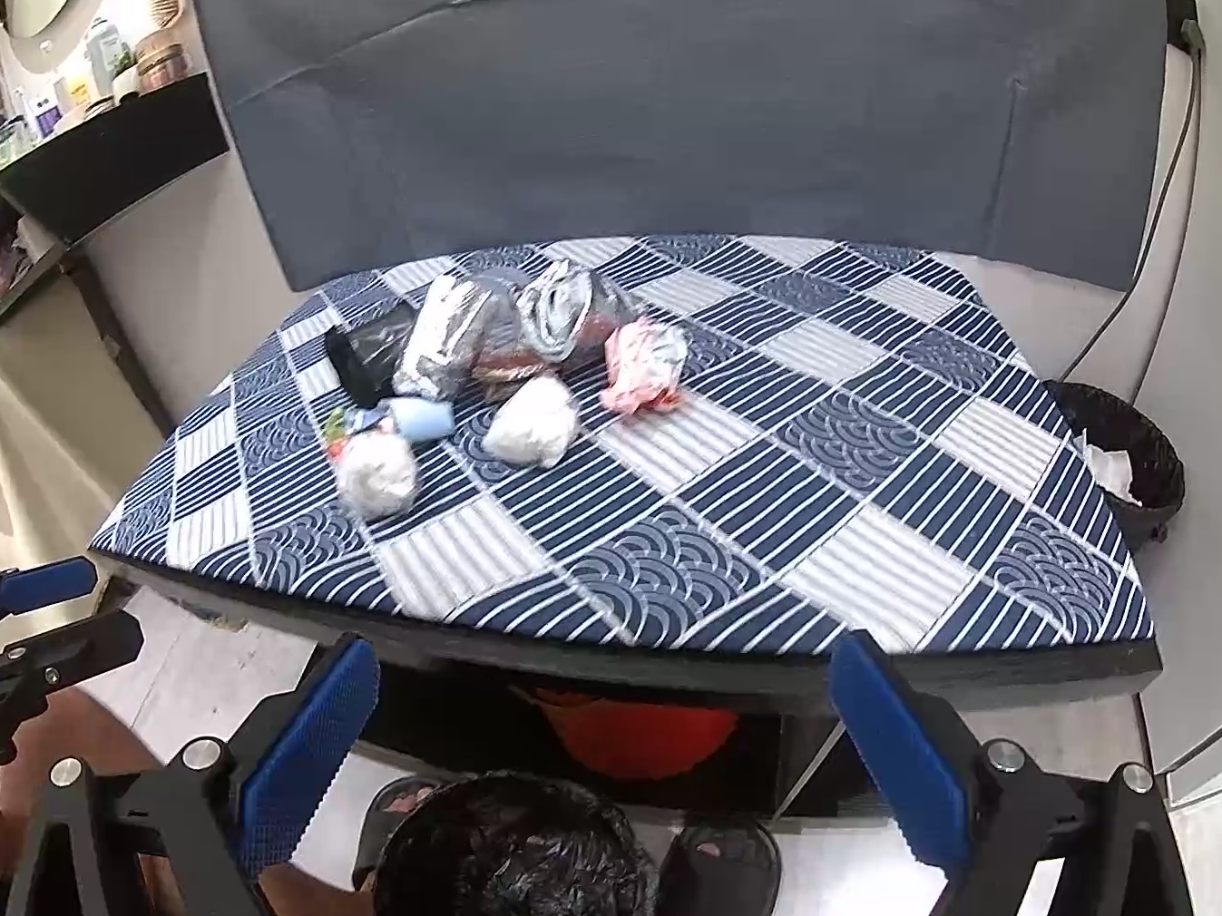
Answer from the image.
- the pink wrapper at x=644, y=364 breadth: 4.8 cm
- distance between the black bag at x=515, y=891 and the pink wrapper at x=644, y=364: 52.6 cm
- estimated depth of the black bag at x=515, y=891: 46.4 cm
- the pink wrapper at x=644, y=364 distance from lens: 32.8 cm
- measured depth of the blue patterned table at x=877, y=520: 26.5 cm
